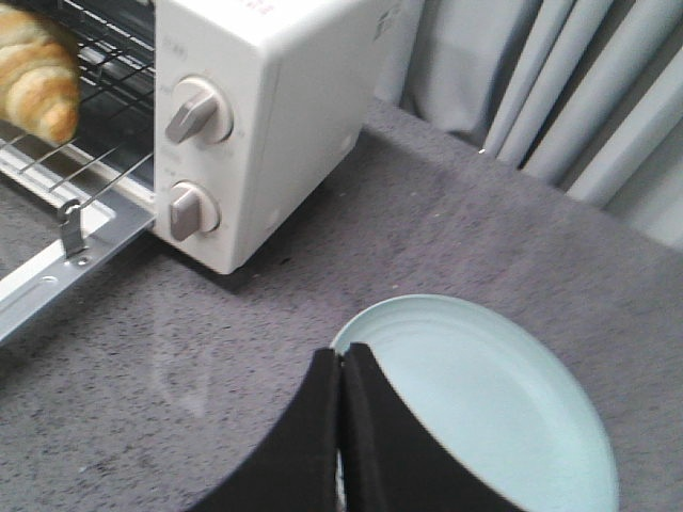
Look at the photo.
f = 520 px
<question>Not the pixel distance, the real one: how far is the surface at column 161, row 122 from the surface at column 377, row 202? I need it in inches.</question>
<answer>about 9.8 inches</answer>
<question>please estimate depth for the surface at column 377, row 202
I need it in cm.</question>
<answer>about 50.9 centimetres</answer>
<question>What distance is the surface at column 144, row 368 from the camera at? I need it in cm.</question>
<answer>about 33.6 centimetres</answer>
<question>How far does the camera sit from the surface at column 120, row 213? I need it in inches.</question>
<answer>about 14.1 inches</answer>
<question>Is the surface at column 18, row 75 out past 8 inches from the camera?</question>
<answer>yep</answer>
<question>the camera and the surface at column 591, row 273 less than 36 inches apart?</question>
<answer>yep</answer>
